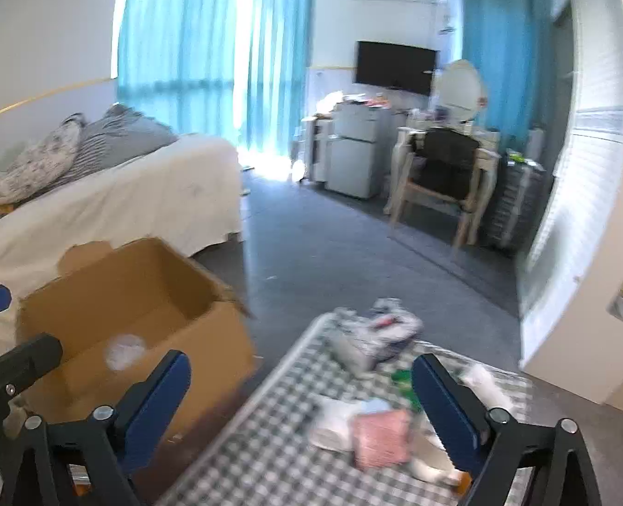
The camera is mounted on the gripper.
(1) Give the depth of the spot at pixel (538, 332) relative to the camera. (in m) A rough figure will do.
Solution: 0.93 metres.
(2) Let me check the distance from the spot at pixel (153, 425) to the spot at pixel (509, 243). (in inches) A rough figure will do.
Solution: 90 inches.
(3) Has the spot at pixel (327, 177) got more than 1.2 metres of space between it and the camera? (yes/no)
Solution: Yes.
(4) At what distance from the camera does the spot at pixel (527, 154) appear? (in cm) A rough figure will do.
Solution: 164 centimetres.
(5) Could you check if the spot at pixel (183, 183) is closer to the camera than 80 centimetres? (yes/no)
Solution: No.
